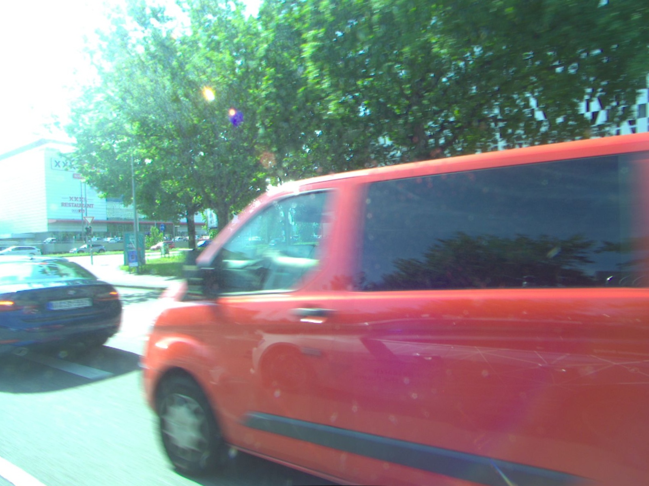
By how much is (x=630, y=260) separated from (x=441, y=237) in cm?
73

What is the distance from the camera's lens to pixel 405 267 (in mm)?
2089

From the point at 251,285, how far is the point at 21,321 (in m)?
3.94

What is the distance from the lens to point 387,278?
1.95 meters

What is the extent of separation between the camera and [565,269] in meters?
1.64

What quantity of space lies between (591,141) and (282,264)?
1818 millimetres

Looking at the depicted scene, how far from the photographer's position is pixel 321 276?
217 centimetres

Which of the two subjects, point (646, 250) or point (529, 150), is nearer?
point (646, 250)

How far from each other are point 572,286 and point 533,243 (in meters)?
0.56

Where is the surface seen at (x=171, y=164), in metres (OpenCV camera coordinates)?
(-8.72, -4.33, 23.18)

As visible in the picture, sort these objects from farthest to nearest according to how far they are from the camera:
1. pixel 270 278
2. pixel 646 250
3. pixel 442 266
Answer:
pixel 270 278
pixel 442 266
pixel 646 250

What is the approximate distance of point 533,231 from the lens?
201cm

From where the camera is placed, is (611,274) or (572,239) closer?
(611,274)

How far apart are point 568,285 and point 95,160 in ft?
101

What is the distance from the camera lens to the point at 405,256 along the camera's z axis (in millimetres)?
1962

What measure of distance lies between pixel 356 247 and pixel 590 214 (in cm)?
122

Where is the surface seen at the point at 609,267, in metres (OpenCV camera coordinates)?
(1.14, 0.09, 1.56)

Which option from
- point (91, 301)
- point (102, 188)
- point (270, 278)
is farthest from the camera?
point (102, 188)

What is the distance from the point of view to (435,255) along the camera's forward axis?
1.86m

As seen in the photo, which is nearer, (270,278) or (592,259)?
(592,259)

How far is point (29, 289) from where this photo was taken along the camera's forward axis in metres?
5.04

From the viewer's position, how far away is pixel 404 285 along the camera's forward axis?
79.8 inches

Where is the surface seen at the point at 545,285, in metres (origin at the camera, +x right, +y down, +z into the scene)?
(0.88, 0.16, 1.55)
